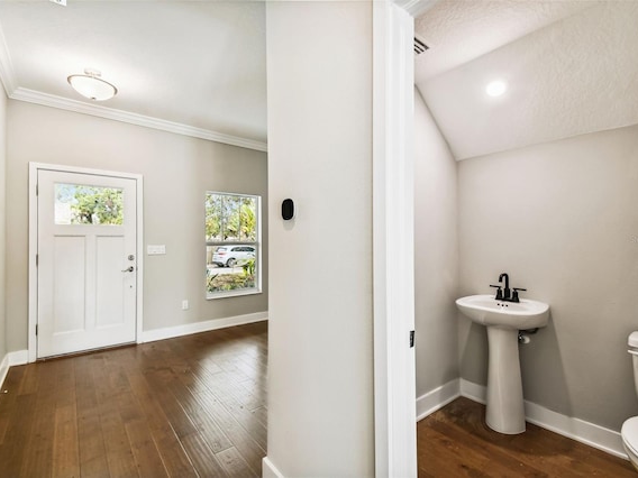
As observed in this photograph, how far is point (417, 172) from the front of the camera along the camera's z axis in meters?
2.25

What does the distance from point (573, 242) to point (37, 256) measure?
472 centimetres

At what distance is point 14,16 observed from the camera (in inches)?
83.7

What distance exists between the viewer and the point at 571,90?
1908 mm

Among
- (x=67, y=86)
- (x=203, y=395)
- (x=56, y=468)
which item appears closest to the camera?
(x=56, y=468)

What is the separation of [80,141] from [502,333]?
448 centimetres

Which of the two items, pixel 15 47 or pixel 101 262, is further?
pixel 101 262

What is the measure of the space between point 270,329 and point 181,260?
3.02 m

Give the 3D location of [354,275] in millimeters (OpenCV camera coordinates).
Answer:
(128, 134, 1157)

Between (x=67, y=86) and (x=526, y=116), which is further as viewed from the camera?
(x=67, y=86)

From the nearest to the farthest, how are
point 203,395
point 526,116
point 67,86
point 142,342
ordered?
point 526,116 < point 203,395 < point 67,86 < point 142,342

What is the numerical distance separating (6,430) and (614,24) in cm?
427

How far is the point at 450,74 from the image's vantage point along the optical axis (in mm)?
2201

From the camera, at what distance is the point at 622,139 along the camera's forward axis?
74.6 inches

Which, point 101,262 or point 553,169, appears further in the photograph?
point 101,262

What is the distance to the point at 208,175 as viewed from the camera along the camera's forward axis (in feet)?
14.5

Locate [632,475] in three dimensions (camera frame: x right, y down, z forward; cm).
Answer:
(167, 126, 173)

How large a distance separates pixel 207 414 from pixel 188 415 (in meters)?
0.13

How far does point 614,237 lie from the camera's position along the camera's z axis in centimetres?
193

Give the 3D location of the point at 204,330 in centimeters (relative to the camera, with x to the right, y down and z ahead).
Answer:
(-160, 128, 436)

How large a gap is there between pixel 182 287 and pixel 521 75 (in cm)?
414

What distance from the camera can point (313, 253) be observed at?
1.34 meters

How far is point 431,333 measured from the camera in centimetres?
240
